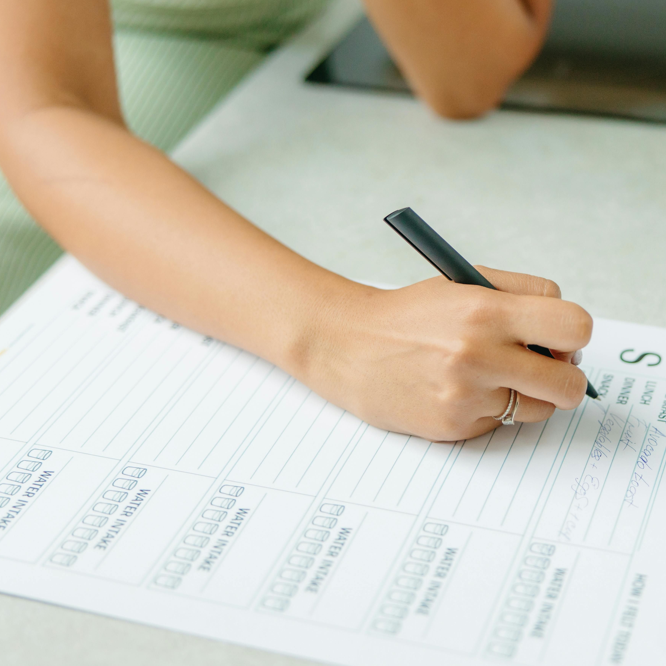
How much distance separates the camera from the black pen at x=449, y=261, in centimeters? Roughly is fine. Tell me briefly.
The z-distance from the camera to the black pen at x=449, y=261 is 66 centimetres.
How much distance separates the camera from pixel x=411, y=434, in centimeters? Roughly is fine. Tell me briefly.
The z-distance from the camera to pixel x=411, y=434 is 67 centimetres.
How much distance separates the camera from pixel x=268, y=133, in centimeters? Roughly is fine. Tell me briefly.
The z-distance from the camera to pixel x=268, y=133 is 91 centimetres.
